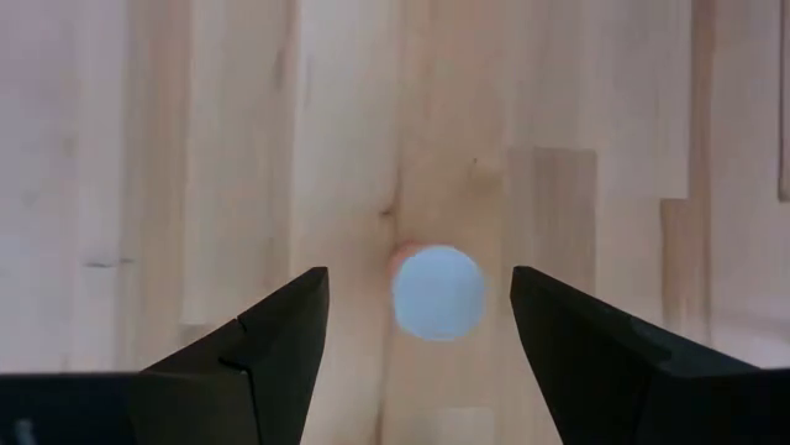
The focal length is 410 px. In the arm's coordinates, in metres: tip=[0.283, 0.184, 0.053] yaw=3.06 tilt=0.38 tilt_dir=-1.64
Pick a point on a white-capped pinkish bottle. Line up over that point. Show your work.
White-capped pinkish bottle: pixel (435, 293)
Going straight down, the gripper lands at: (431, 288)
Gap right in the image ≈ 0.001 m
Gap up in the image ≈ -0.001 m
Image right, in the arm's axes = (cos(yaw), sin(yaw)) = (cos(3.06), sin(3.06)) = (-0.997, 0.082)
Image up, in the arm's axes = (-sin(yaw), cos(yaw)) = (-0.082, -0.997)
Move = gap right * image right + gap up * image up = 0.001 * (-0.997, 0.082) + (-0.001) * (-0.082, -0.997) = (-0.001, 0.001) m
New position = tip + move = (0.283, 0.184) + (-0.001, 0.001) = (0.282, 0.185) m
Length of the move = sqrt((-0.001)^2 + 0.001^2) = 0.001 m
Already lined up (within 0.02 m)? 0.001 < 0.02, so yes
